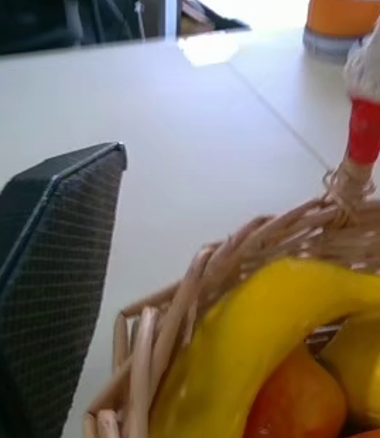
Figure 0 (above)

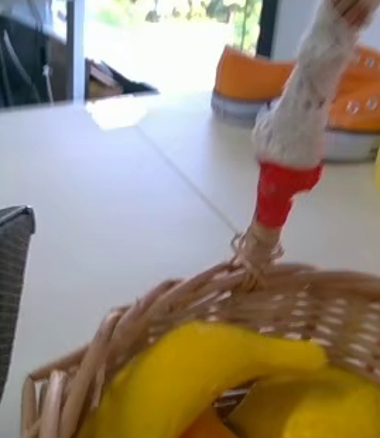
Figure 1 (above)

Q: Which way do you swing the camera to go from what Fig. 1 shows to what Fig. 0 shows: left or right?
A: Left
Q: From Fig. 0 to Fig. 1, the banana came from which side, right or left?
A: Right
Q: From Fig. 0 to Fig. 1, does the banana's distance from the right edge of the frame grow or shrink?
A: Grow
